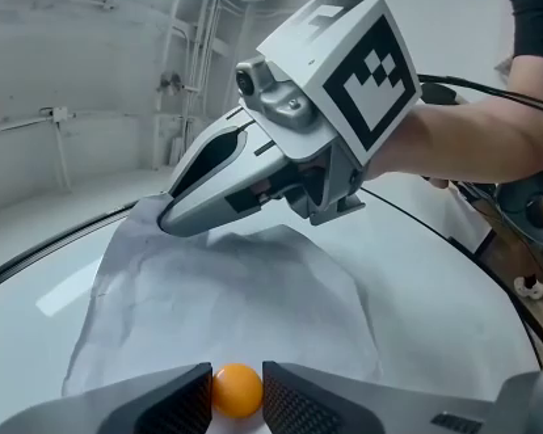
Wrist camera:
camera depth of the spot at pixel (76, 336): 7 centimetres
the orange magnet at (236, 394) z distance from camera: 8 centimetres
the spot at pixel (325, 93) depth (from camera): 9 centimetres
